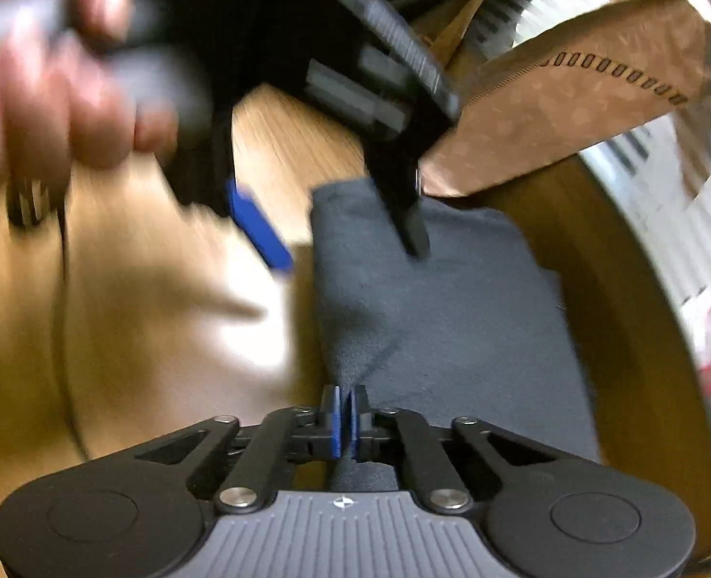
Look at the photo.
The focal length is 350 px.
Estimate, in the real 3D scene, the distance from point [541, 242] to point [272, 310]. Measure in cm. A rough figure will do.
26 cm
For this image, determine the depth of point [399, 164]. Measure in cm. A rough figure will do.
13 cm
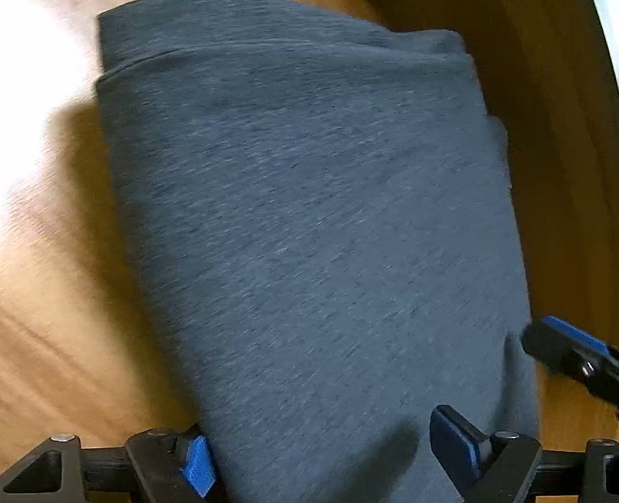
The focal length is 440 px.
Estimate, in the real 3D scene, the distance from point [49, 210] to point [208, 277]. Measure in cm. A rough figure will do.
6 cm
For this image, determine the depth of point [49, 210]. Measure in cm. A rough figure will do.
11 cm
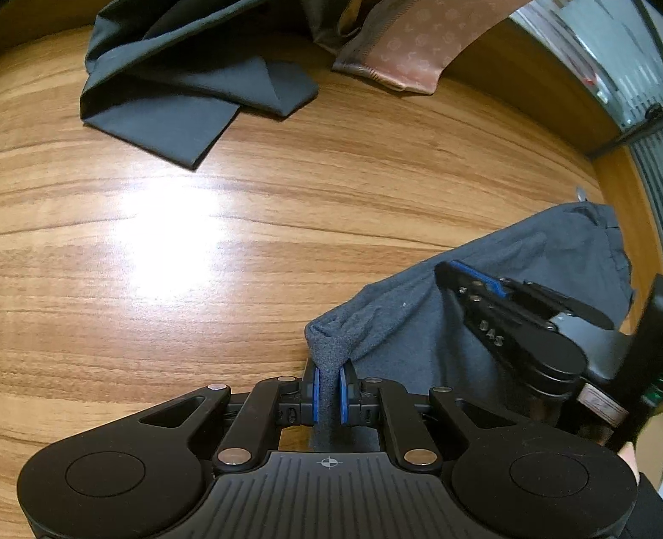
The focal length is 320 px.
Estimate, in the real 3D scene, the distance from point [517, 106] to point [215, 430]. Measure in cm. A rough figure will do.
55 cm
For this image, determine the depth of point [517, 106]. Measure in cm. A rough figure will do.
39 cm
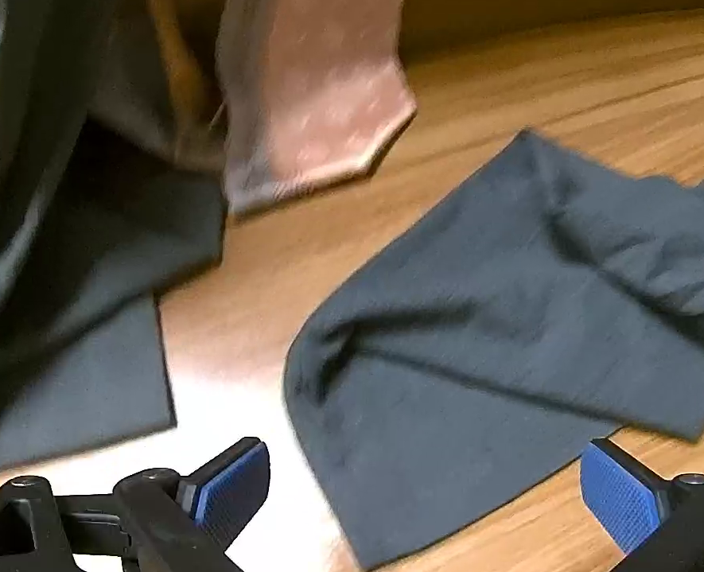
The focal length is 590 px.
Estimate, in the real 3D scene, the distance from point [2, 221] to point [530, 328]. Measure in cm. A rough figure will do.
25 cm
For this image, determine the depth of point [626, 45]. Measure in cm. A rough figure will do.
40 cm
